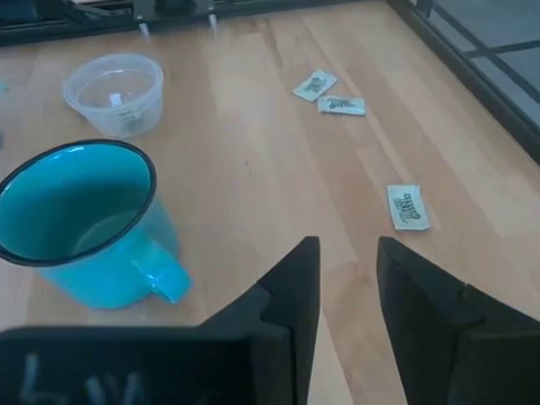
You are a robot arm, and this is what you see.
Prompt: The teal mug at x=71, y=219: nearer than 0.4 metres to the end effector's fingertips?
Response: yes

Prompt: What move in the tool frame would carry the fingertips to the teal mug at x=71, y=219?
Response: left by 0.219 metres / down by 0.067 metres / forward by 0.190 metres

